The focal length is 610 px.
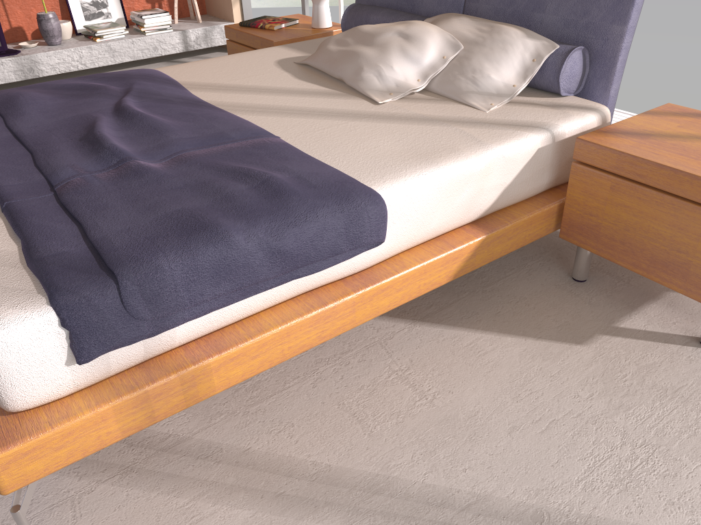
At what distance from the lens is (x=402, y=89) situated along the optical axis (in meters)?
2.44

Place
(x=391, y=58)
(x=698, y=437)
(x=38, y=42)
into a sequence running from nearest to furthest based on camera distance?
1. (x=698, y=437)
2. (x=391, y=58)
3. (x=38, y=42)

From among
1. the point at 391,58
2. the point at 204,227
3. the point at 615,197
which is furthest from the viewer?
the point at 391,58

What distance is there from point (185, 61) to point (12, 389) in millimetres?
4648

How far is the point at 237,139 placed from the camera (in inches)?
80.4

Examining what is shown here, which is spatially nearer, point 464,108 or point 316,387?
point 316,387

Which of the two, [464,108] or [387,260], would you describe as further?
[464,108]

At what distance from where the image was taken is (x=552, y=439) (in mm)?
1660

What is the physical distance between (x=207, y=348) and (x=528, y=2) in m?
2.00

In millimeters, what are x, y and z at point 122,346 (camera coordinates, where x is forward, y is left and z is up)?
(1419, 534, -196)

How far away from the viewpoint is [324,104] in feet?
7.86

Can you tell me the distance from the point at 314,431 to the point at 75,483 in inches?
25.1

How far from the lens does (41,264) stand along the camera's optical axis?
1.40 m

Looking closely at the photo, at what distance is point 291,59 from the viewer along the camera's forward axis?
3043 mm

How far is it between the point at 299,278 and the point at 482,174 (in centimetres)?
72

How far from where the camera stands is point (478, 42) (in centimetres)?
246

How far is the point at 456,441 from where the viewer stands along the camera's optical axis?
65.6 inches

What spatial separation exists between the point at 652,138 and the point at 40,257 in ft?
6.10

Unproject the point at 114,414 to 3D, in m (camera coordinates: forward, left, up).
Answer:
(1.42, 0.55, -0.36)

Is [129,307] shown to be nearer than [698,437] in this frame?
Yes

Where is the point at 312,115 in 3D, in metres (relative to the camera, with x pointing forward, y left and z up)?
(2.29, 0.14, 0.56)

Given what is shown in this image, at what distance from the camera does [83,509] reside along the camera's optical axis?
1.52m

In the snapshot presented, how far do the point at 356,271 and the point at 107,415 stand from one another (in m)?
0.78
